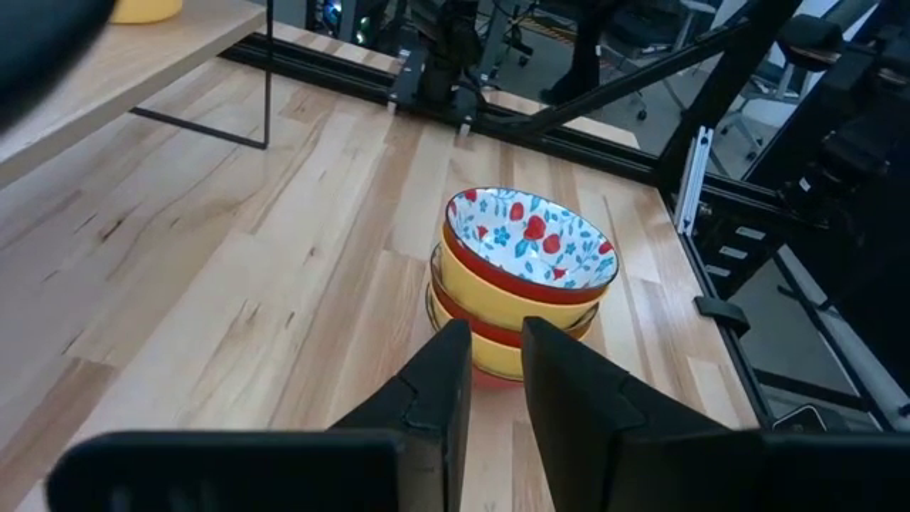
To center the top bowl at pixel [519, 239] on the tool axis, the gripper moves 37 millimeters to the right and 53 millimeters down.
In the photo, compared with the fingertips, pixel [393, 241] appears higher.
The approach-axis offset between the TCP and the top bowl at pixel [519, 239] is 249 millimeters.
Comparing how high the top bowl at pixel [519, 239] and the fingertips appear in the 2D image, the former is higher.
